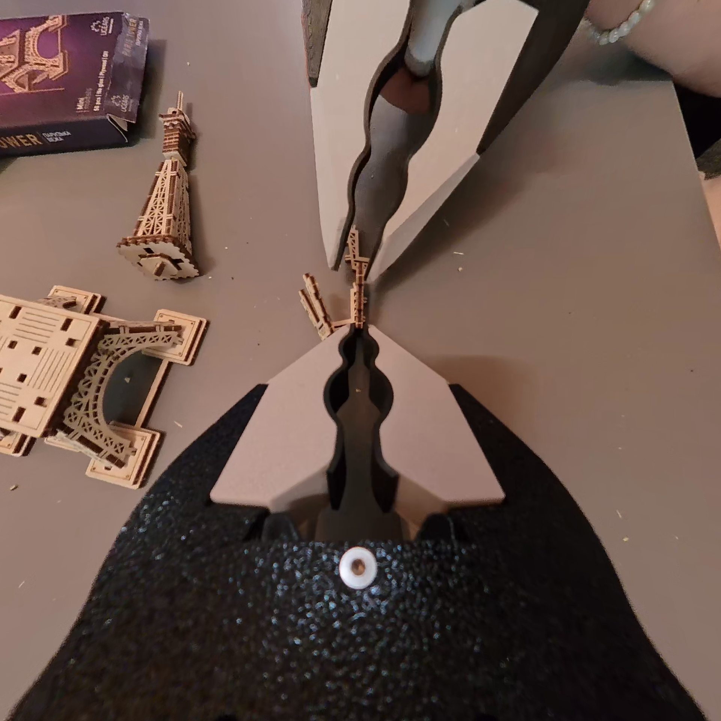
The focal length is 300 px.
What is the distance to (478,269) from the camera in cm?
16.5

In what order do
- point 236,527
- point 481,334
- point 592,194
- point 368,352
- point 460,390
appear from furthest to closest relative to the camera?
point 592,194
point 481,334
point 368,352
point 460,390
point 236,527

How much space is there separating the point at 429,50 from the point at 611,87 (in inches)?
6.49

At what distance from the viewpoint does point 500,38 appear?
10.0 cm

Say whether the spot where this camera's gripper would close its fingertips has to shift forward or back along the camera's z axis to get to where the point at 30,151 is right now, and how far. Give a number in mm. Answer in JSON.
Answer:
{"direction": "forward", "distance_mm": 30}

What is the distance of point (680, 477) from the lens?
13.7 cm

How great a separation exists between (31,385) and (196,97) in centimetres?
20.1

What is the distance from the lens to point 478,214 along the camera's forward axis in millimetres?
174

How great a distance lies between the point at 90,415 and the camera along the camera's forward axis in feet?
0.401

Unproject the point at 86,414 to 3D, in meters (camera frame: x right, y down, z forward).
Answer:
(-0.111, 0.022, 0.122)

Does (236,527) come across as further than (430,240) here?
No

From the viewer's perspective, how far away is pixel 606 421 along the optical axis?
0.471ft

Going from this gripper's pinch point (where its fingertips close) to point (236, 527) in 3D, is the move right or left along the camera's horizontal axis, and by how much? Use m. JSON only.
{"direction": "left", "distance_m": 0.024}

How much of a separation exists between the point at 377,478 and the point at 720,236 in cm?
29.3

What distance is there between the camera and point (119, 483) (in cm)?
13.2

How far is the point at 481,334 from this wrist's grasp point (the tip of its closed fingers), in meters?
0.062

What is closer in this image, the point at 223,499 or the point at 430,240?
the point at 223,499

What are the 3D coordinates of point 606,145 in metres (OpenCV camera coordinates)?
(0.151, -0.132, 0.186)

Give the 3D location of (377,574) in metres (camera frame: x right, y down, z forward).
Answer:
(0.003, 0.035, 0.050)

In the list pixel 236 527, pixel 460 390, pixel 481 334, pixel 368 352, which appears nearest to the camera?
pixel 236 527

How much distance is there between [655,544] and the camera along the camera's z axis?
13.0cm

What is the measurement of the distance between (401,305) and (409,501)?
110mm

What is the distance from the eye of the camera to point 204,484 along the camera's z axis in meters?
0.067

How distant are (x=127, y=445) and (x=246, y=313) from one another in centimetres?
8.0

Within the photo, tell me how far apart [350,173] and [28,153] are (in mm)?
216

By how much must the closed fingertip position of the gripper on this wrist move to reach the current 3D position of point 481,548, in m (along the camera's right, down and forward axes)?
(0.022, 0.049, -0.096)

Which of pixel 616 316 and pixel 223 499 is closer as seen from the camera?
pixel 223 499
